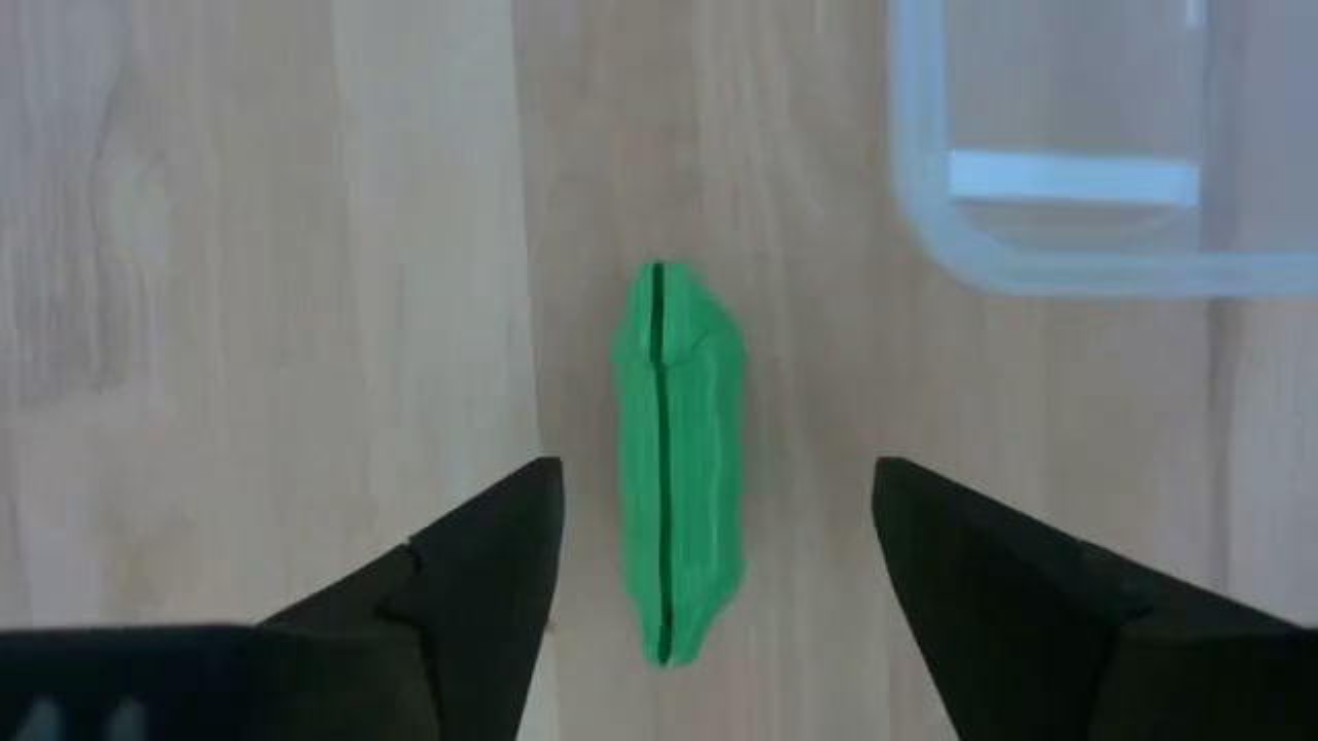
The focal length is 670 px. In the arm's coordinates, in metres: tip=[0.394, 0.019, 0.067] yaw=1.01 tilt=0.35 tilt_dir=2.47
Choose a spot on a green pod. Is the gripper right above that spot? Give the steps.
Green pod: at (680, 350)
Going straight down, the gripper lands at: (702, 460)
Error right in the picture ≈ -0.005 m
Error up in the picture ≈ 0.025 m
Picture right, in the arm's axes = (cos(yaw), sin(yaw)) = (cos(1.01), sin(1.01)) = (0.532, 0.847)
Picture up, in the arm's axes = (-sin(yaw), cos(yaw)) = (-0.847, 0.532)
Move = error right × picture right + error up × picture up = -0.005 × (0.532, 0.847) + 0.025 × (-0.847, 0.532) = (-0.024, 0.009) m
Goal = tip + move = (0.394, 0.019) + (-0.024, 0.009) = (0.370, 0.028) m
Distance to move = √((-0.024)² + 0.009²) = 0.026 m
Lined up (within 0.02 m)? 0.026 ≥ 0.02, so no
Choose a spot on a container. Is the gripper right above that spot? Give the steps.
Container: at (1104, 120)
Going straight down, the gripper lands at: (702, 460)
Error right in the picture ≈ 0.111 m
Error up in the picture ≈ 0.089 m
Picture right, in the arm's axes = (cos(yaw), sin(yaw)) = (cos(1.01), sin(1.01)) = (0.532, 0.847)
Picture up, in the arm's axes = (-sin(yaw), cos(yaw)) = (-0.847, 0.532)
Move = error right × picture right + error up × picture up = 0.111 × (0.532, 0.847) + 0.089 × (-0.847, 0.532) = (-0.016, 0.141) m
Goal = tip + move = (0.394, 0.019) + (-0.016, 0.141) = (0.378, 0.160) m
Distance to move = √((-0.016)² + 0.141²) = 0.142 m
Lined up (within 0.02 m)? 0.142 ≥ 0.02, so no
